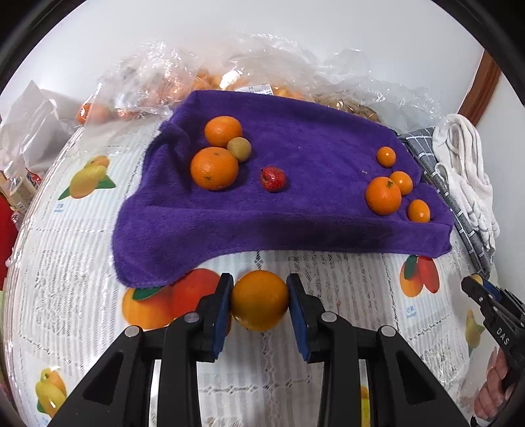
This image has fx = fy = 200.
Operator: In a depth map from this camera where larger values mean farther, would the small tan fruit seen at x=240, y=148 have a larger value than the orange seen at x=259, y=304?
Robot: Yes
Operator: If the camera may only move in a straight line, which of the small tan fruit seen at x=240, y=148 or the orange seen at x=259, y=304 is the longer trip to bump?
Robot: The small tan fruit
